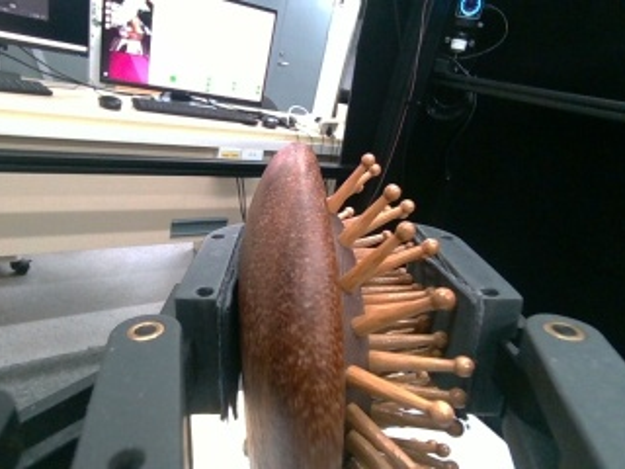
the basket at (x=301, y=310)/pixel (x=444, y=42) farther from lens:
Can't see any basket
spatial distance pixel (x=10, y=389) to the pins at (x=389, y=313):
1388mm
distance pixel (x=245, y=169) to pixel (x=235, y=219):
474mm
